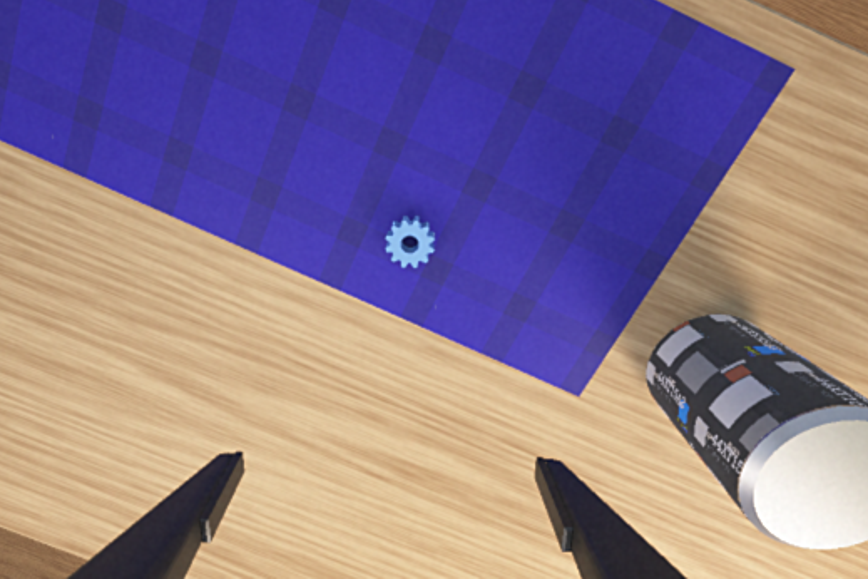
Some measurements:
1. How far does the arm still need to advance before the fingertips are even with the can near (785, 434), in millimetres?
95 millimetres
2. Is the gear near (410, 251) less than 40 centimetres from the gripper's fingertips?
Yep
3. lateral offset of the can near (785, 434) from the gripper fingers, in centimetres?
16.3 centimetres right
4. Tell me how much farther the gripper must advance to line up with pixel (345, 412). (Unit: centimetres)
21.5 centimetres
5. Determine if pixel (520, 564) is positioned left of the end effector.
Nope
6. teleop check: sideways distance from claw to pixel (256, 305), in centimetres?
9.4 centimetres left
